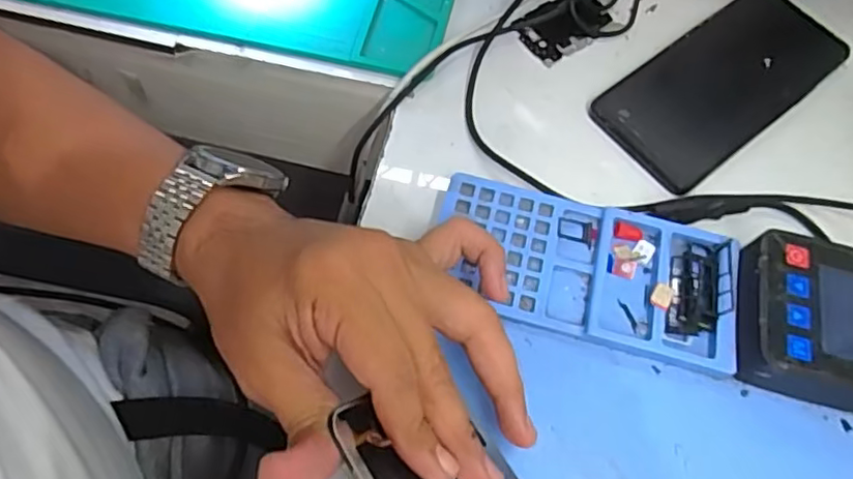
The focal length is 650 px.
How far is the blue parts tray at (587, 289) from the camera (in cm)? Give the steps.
Opposite edges: (435, 218), (737, 293)
Real size ≈ 15.4 cm
Apparent size = √((737 − 435)² + (293 − 218)²) = 311 px
Depth = focal length × real size / apparent size = 650 × 15.4 / 311 = 32.2 cm
